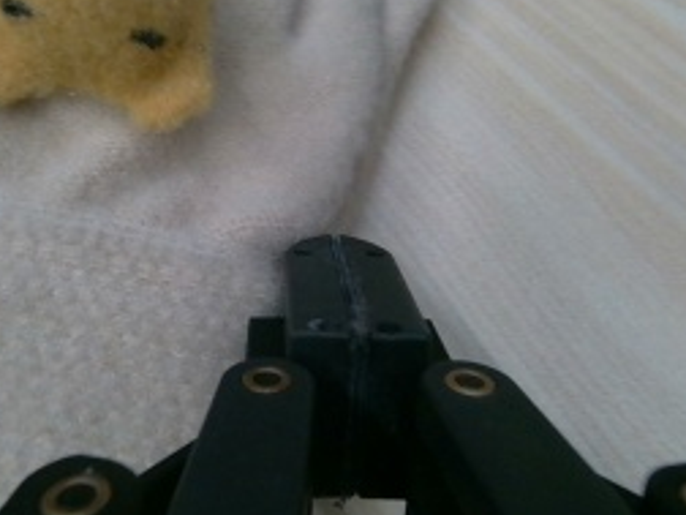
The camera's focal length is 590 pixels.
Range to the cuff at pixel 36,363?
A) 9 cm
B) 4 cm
A) 9 cm
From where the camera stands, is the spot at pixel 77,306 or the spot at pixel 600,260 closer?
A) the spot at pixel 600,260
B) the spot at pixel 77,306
B) the spot at pixel 77,306
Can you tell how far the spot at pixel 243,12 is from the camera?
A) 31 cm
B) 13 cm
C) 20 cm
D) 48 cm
B) 13 cm
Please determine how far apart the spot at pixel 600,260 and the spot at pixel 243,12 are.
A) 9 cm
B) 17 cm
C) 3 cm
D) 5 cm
A) 9 cm
